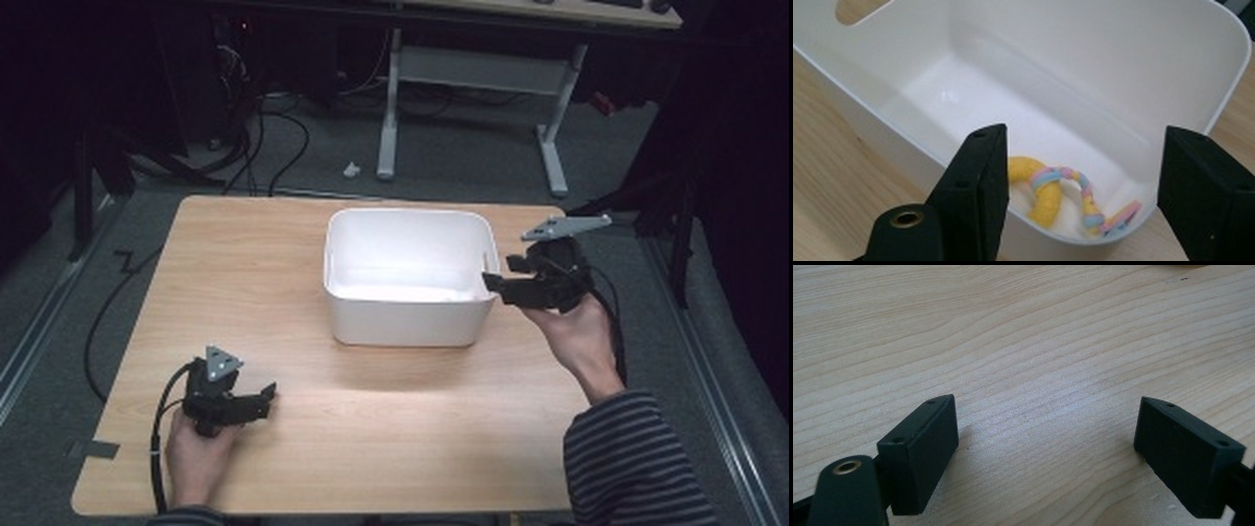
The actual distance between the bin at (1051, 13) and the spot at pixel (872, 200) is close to 218 mm.
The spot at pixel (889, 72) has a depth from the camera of 356 mm.
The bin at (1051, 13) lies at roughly 329 mm from the camera.
